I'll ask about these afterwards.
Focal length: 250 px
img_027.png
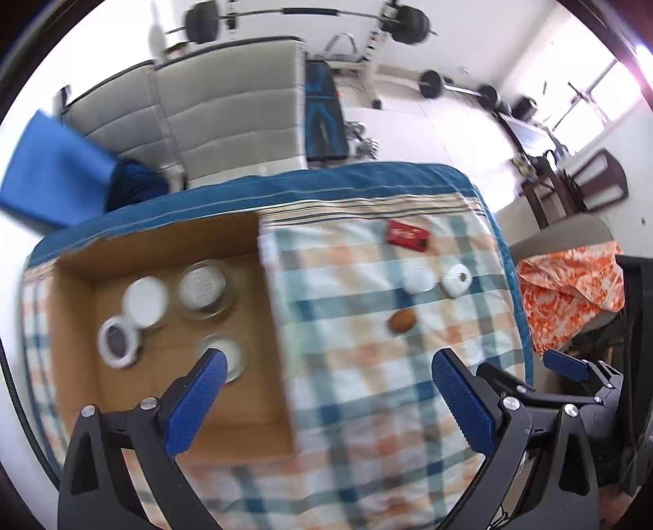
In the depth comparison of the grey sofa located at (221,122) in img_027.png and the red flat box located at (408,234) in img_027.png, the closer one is the red flat box.
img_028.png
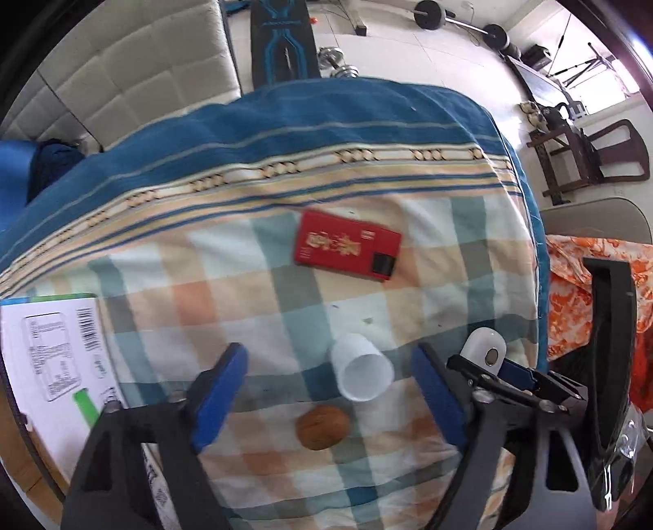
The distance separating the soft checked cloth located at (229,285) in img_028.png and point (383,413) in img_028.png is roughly 0.150 meters.
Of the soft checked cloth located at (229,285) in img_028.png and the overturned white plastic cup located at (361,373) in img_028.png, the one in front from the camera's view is the overturned white plastic cup.
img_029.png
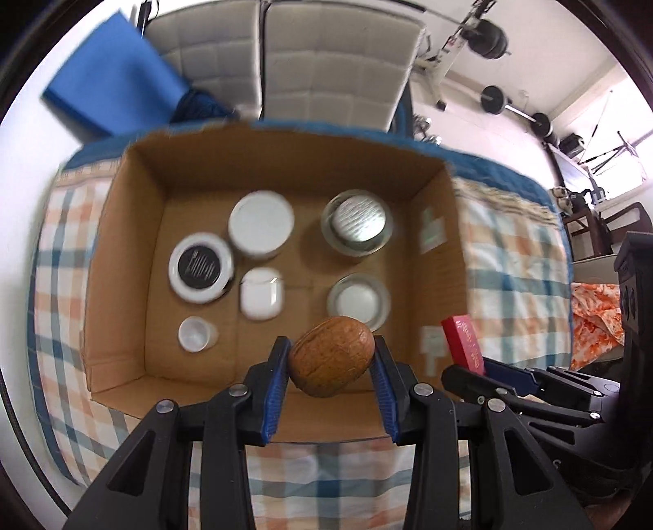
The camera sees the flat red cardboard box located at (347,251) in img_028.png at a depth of 0.161 meters.
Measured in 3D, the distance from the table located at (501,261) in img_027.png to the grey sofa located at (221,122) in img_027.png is 0.741 meters.
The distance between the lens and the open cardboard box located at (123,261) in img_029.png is 0.190 meters.
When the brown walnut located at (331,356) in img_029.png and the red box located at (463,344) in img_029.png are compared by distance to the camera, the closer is the brown walnut.
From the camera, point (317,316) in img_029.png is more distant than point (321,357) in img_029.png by 0.176 meters.
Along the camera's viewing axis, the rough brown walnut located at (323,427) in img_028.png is 0.149 meters out.
